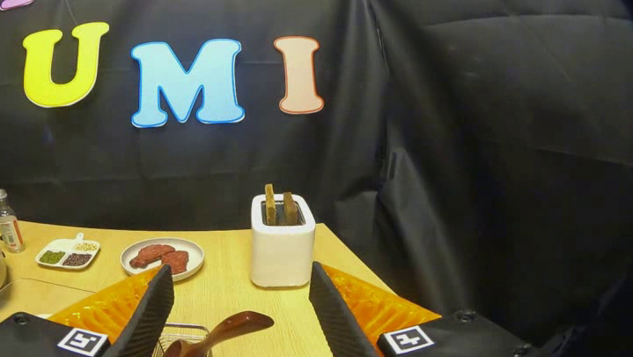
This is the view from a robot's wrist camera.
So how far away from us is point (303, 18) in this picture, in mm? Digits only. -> 868
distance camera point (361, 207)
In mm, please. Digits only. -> 1071
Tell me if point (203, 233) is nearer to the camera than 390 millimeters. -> No
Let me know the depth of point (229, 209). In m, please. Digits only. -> 0.919
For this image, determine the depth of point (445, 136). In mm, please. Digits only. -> 821
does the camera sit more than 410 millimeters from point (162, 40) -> Yes
